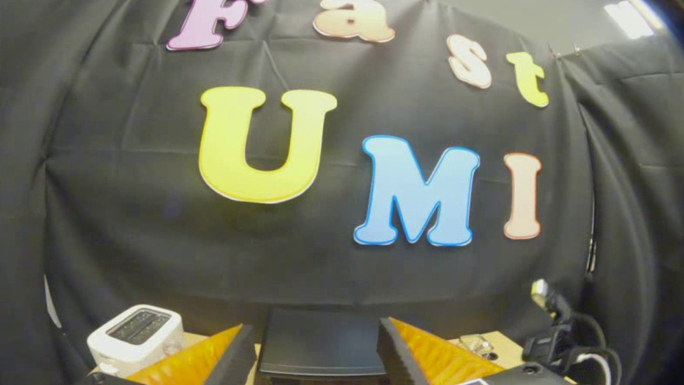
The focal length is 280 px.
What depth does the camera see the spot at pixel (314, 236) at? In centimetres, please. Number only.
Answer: 68.1
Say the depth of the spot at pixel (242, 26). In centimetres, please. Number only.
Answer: 66.4
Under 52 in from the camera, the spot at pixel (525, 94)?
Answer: Yes
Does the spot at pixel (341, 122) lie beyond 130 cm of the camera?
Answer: No
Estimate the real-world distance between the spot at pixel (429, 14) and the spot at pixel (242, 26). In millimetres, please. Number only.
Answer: 646
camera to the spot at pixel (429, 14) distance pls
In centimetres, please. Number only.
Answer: 77.3
